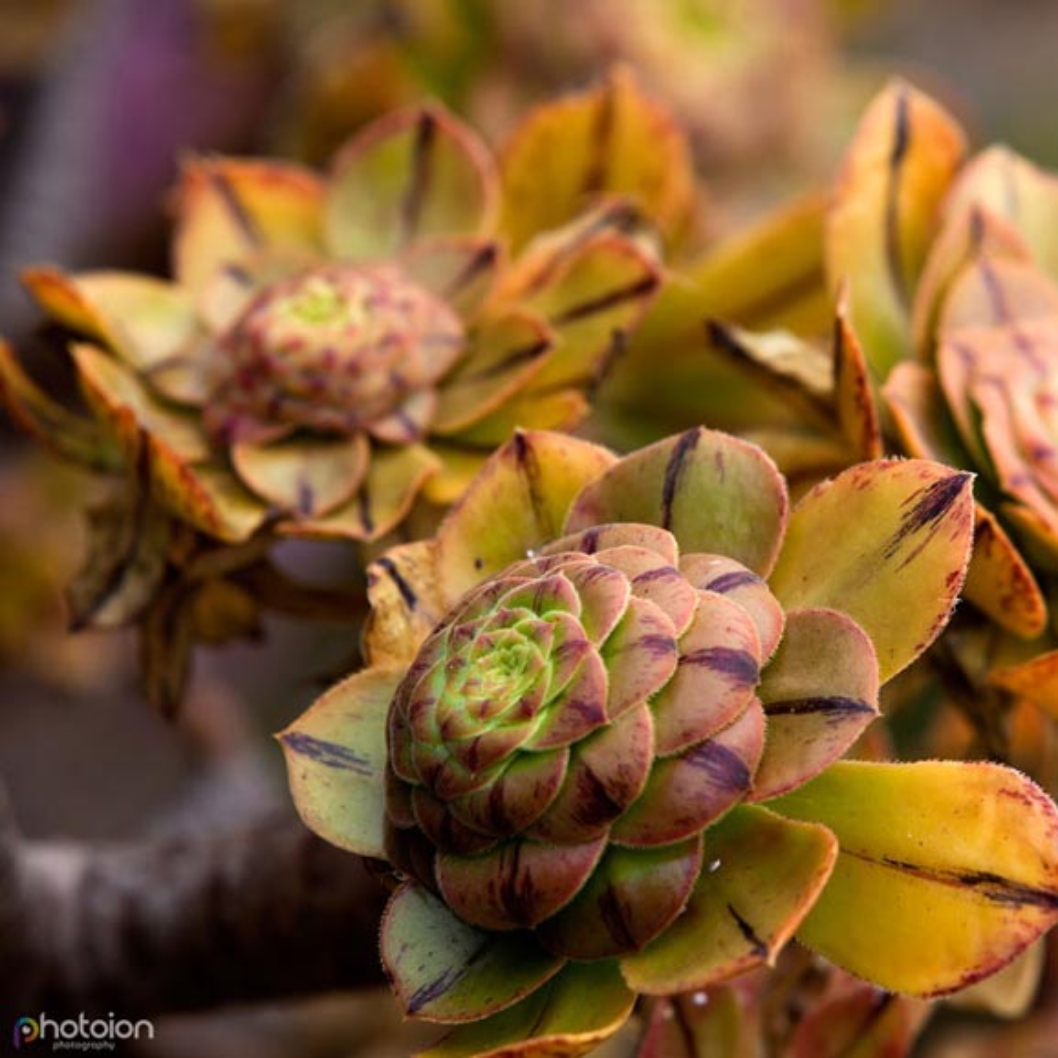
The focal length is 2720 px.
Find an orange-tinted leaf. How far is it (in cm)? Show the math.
Position in the image: (890, 216)
Edge pixels: (875, 374), (912, 88)
Span in pixels = √((912 - 875)² + (374 - 88)²) = 288 px
True span ≈ 3.2 cm
Distance from the camera = focal length · true span / span in pixels = 2720 · 3.2 / 288 = 30.2 cm
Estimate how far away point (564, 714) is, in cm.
23.8
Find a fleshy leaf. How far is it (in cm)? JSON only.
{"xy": [934, 872], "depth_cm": 24.3}
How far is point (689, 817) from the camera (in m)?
0.239
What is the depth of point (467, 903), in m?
0.245
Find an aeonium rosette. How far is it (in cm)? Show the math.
Position in the image: (665, 744)
Edge pixels: (286, 744), (1022, 777)
Span in pixels = √((1022 - 286)² + (777 - 744)²) = 737 px
True span ≈ 6.6 cm
Distance from the camera = focal length · true span / span in pixels = 2720 · 6.6 / 737 = 24.4 cm
